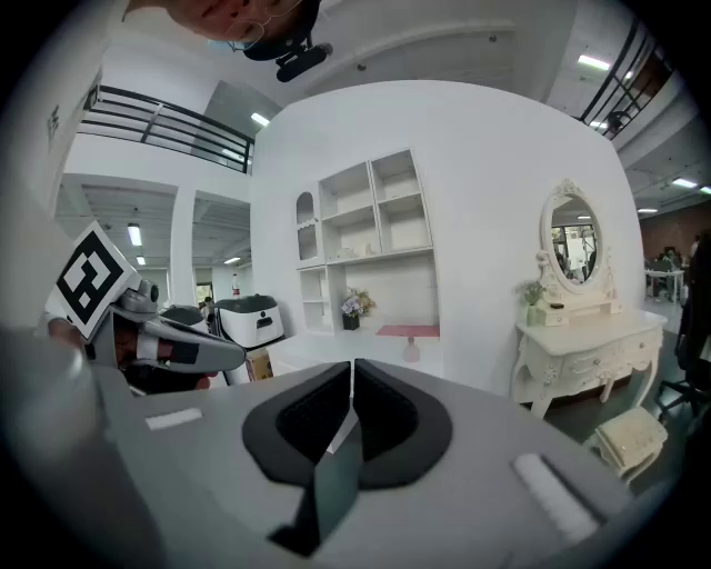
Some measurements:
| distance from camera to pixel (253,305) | 1255 mm |
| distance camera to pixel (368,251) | 1053 mm |
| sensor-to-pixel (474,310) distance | 916 mm |
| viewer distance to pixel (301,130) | 1447 mm |
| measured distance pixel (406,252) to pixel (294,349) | 843 mm |
